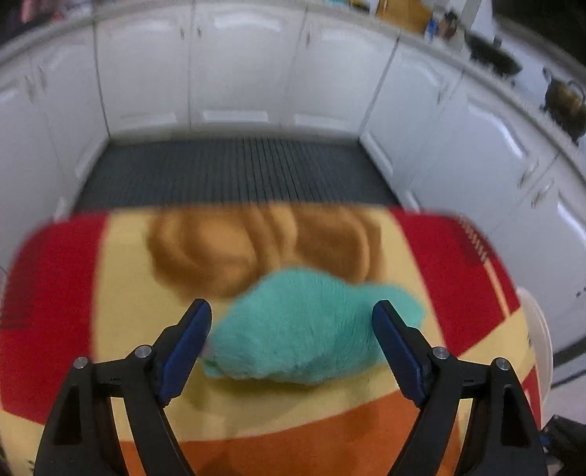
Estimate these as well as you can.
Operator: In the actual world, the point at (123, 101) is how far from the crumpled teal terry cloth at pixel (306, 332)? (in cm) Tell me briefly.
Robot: 125.9cm or so.
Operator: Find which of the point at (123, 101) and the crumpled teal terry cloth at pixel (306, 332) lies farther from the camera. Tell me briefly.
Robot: The point at (123, 101) is further away.
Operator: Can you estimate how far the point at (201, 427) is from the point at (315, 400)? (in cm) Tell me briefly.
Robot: It comes to 6.9cm.
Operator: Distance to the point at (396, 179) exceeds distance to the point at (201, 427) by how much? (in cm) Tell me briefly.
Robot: Roughly 92.6cm farther from the camera.
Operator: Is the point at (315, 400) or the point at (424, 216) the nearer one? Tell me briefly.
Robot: The point at (315, 400) is closer.
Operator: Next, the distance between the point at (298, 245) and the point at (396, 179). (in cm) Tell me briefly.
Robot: roughly 100.3cm
